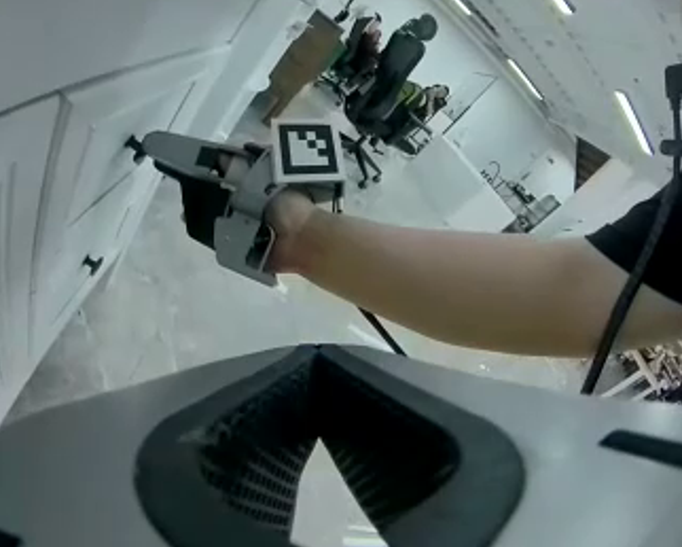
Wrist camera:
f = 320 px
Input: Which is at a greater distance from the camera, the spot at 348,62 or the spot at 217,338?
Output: the spot at 348,62
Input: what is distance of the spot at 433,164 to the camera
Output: 4.02 metres
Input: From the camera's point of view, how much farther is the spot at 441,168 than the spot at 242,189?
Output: 3.67 metres
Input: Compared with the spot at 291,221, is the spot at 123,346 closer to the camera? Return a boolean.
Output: false
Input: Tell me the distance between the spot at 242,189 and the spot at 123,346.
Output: 0.66 metres
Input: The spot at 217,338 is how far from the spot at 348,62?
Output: 3.64 metres
